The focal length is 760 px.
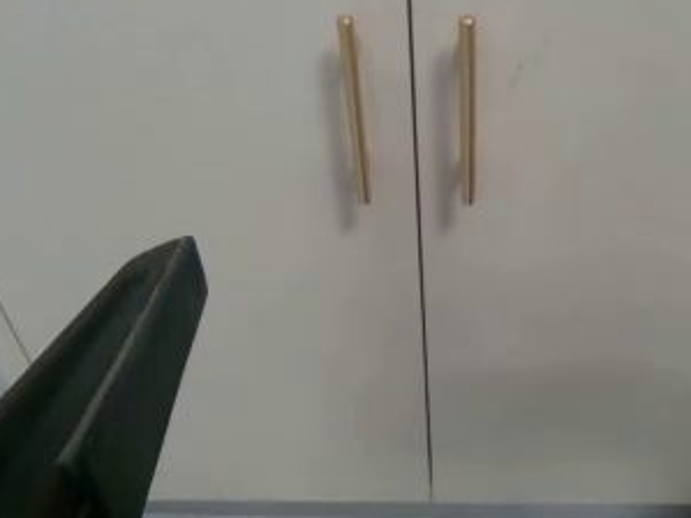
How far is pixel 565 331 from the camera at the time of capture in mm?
678

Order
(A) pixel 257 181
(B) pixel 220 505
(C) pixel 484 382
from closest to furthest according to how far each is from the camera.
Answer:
(A) pixel 257 181 < (C) pixel 484 382 < (B) pixel 220 505

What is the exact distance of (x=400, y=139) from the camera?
573 millimetres

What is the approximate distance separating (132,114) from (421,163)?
0.222 meters

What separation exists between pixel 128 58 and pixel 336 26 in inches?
6.05

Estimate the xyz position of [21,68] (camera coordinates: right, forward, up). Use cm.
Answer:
(-23.5, 57.4, 13.8)

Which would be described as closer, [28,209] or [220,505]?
[28,209]

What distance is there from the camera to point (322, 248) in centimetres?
64.8

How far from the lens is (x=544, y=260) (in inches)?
24.76

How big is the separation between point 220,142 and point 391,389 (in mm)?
308

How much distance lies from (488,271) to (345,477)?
0.343m

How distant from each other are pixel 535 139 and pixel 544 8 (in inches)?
3.98

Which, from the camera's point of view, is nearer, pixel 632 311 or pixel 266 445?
pixel 632 311

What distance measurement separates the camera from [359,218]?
62.4 centimetres

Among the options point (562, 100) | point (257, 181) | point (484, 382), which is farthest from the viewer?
point (484, 382)

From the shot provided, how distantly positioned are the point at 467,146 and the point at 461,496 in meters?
0.487

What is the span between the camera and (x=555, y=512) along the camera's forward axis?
93.8 cm

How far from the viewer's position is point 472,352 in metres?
0.708

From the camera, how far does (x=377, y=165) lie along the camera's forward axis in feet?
1.937

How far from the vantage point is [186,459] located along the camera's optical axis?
85.2 centimetres

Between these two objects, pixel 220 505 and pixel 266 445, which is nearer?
pixel 266 445

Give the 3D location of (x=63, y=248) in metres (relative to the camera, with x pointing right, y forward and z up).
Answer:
(-0.244, 0.677, 0.008)

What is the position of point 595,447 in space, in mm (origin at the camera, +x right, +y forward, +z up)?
(272, 778, -206)
